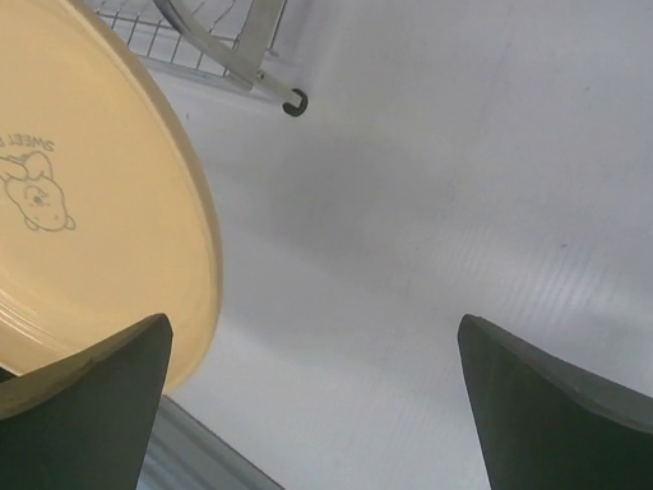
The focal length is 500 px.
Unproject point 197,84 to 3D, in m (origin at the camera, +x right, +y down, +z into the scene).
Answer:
(-0.134, -0.165, 0.520)

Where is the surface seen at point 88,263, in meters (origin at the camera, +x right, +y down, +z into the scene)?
(-0.106, 0.008, 0.218)

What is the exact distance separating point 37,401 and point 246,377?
367mm

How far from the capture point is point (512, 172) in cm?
34.1

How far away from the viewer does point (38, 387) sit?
0.290 ft

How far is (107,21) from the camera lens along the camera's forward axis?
59.4 cm

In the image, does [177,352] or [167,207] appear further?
[177,352]

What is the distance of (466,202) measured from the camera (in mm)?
354

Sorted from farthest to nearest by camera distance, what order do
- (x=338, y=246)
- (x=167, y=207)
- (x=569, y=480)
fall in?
(x=338, y=246) → (x=167, y=207) → (x=569, y=480)

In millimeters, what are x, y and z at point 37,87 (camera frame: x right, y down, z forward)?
(-104, -57, 179)

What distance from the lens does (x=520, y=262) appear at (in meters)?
0.329

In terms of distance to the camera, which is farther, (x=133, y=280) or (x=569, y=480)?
(x=133, y=280)

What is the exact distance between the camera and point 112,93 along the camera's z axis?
0.166 metres

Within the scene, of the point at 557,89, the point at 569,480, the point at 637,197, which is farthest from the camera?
the point at 557,89

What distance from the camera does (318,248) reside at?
0.415m

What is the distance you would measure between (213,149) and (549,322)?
1.120 ft

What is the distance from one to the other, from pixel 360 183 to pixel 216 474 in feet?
0.953

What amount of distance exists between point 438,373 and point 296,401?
0.410 feet

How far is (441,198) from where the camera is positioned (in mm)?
364

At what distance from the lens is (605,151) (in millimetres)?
313

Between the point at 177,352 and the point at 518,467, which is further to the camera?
the point at 177,352

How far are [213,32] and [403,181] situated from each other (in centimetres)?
27.8

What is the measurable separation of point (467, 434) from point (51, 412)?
303 millimetres
